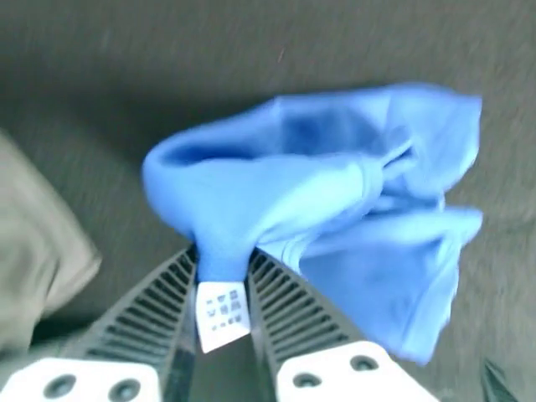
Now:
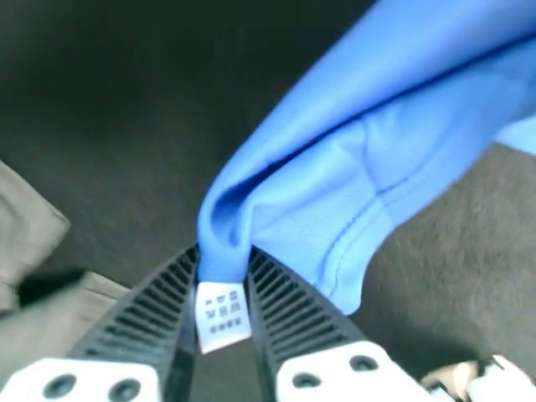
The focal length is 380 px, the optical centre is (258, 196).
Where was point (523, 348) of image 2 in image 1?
out of view
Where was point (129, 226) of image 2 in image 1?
hidden
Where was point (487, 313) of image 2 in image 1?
out of view
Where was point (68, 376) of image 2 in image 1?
on the gripper
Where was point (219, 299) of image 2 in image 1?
moved
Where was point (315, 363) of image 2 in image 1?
on the gripper
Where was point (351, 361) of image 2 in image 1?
on the gripper
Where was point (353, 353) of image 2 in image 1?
on the gripper
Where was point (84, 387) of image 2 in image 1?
on the gripper
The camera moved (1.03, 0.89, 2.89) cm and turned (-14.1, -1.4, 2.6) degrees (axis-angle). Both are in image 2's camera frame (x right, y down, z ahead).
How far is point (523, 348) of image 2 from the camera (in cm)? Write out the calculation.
Match in image 1: out of view, so can't triangulate
Depth by eye ≈ 25.9 cm
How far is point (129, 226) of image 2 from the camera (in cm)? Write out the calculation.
Match in image 1: hidden, so can't triangulate
Depth by eye ≈ 24.1 cm
